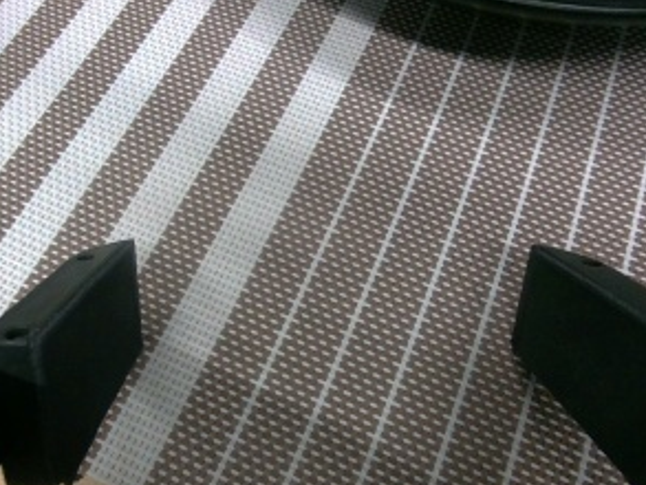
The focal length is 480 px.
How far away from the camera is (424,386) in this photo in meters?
0.100

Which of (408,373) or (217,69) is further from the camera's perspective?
(217,69)

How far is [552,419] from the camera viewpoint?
0.327 feet

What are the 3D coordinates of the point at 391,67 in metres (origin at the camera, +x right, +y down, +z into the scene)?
(0.018, -0.047, 0.130)

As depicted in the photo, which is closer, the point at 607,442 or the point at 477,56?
the point at 607,442

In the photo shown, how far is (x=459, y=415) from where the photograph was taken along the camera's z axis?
3.88 inches

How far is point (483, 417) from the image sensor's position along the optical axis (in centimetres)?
9.9

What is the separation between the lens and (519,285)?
0.110 m

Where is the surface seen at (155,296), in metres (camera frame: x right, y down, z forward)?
(-0.037, 0.012, 0.103)

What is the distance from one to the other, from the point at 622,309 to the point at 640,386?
0.033 feet

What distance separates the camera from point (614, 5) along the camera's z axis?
10.6 centimetres

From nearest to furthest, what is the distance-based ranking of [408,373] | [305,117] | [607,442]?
[607,442] < [408,373] < [305,117]

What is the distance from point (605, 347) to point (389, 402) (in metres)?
0.042

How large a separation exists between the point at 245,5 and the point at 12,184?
8.0cm

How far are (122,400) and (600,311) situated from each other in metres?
0.087

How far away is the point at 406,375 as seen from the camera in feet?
0.330

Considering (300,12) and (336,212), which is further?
(300,12)

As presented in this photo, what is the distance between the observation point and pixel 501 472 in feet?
0.313

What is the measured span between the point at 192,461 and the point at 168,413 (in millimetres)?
11

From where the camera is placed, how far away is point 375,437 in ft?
0.314

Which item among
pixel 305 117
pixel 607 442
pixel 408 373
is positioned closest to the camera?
pixel 607 442

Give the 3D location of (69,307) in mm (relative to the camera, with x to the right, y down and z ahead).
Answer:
(-35, 9, 64)

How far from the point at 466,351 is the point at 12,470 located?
3.31 inches
